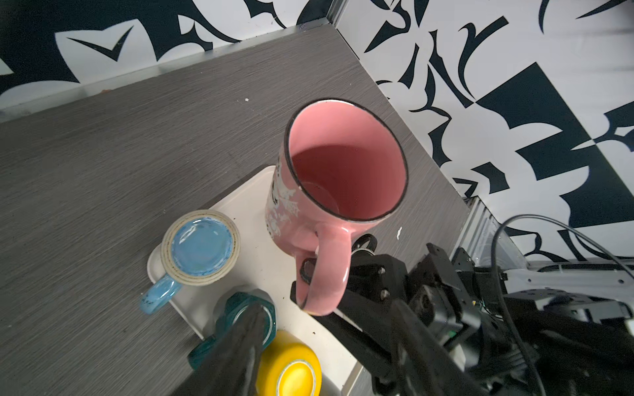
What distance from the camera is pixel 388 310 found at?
0.145 m

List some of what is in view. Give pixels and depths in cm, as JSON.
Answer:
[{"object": "handle", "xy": [329, 264], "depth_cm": 11.8}]

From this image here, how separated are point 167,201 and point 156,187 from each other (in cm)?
2.6

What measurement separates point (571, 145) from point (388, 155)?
660 millimetres

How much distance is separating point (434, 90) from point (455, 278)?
644 mm

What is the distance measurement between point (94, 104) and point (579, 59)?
89.9 cm

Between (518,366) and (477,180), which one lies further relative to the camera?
(477,180)

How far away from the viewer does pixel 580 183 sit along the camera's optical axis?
54.9cm

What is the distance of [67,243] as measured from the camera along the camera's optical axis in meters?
0.297

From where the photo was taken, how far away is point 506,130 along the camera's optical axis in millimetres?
590

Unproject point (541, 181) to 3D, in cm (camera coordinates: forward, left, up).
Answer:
(59.8, -58.4, 2.1)

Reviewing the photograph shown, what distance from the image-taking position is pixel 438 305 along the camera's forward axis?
0.435 ft

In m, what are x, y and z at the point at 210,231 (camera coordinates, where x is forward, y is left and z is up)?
(0.271, 0.140, -0.048)

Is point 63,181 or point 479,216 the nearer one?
point 63,181

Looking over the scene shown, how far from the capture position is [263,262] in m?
0.395

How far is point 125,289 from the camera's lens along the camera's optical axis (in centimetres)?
30.8

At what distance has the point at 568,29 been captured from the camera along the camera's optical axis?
0.436m

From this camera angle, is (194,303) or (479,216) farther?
(479,216)
